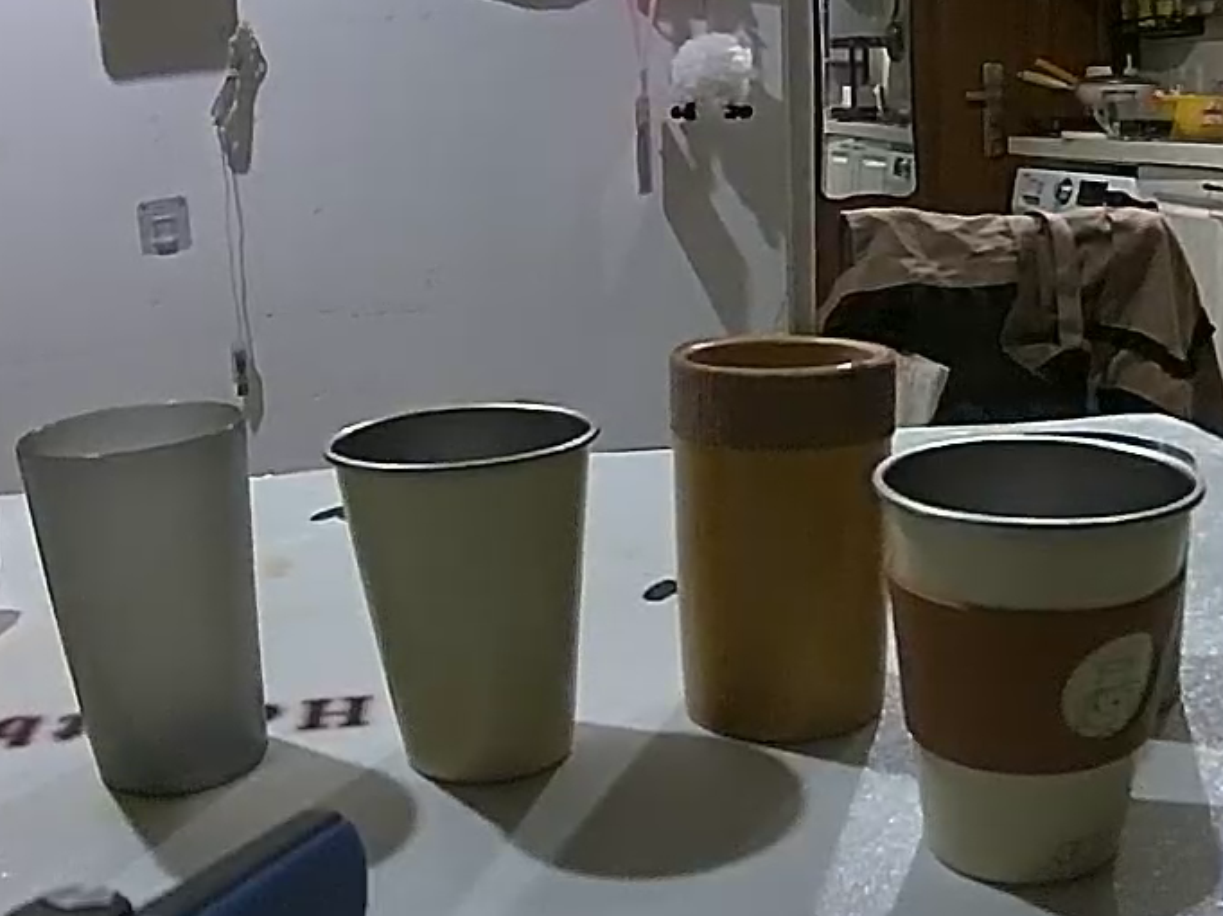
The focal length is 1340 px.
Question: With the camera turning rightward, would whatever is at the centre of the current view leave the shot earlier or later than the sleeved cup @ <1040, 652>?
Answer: earlier

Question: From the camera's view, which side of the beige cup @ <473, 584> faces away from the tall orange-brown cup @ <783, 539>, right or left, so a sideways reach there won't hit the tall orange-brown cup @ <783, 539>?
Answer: left

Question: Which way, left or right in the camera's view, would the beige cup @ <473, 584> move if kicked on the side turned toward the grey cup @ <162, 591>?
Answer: right

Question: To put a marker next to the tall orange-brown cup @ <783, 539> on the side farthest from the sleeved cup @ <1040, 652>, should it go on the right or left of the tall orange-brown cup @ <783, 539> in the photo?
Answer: left

